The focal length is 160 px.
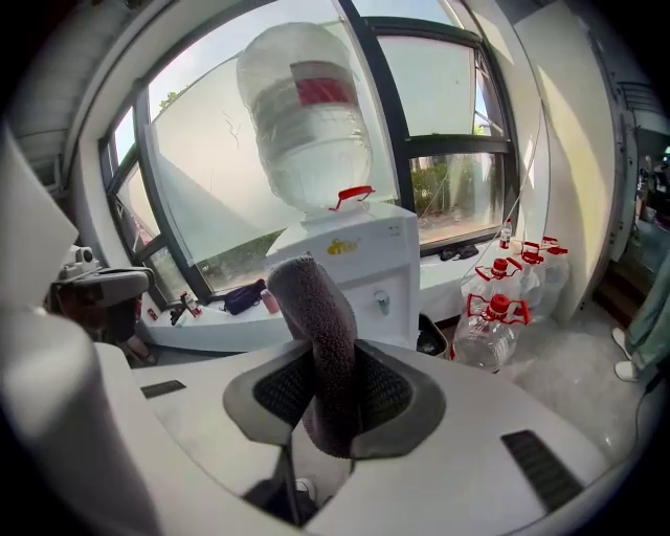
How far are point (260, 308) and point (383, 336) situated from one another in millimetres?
804

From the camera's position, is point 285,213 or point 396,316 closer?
point 396,316

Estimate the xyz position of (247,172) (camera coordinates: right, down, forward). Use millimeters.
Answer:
(-535, -559, 801)

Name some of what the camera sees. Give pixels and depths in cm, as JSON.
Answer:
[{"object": "grey cloth", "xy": [315, 315], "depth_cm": 8.9}]

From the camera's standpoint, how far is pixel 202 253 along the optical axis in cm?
104.5

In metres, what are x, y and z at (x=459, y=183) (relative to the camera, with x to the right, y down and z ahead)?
(0.855, -0.571, 0.877)

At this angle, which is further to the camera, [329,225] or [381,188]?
[381,188]

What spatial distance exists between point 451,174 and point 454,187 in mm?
98

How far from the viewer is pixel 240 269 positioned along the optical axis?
1140 millimetres

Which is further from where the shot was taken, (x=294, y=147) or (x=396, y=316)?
(x=396, y=316)

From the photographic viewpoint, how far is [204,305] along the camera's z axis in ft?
3.778

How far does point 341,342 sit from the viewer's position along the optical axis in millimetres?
90

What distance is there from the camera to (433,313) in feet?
2.629

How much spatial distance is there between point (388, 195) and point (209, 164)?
1136 millimetres

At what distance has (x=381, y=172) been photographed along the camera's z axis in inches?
29.71

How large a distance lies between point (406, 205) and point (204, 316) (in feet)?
5.256

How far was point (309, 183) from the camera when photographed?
284mm

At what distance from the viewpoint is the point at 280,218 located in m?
0.937
